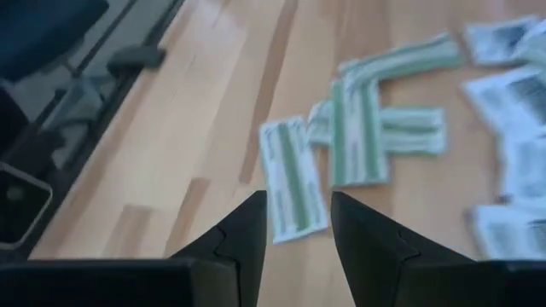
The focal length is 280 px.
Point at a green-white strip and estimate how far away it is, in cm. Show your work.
Location: (296, 205)
Endpoints: (267, 183), (318, 173)
Apparent size = sqrt((318 - 267)^2 + (183 - 173)^2) = 52 px
Actual size: about 3.4 cm
Depth = focal length * actual size / apparent size = 280 * 3.4 / 52 = 18.3 cm
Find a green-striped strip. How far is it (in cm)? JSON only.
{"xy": [287, 147], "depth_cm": 19.5}
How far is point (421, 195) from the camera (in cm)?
16.0
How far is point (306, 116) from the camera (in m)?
0.206
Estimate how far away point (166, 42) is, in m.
0.293
